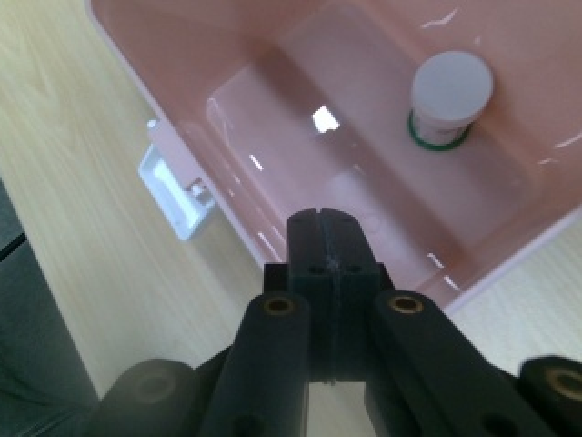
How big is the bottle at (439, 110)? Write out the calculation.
Real size: about 6.4 cm
Edges: (422, 146), (468, 53)
Size in the image = sqrt((468 - 422)^2 + (146 - 53)^2) = 104 px
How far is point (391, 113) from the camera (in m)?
0.271
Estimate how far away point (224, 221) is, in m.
0.286
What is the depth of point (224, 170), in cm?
28.7
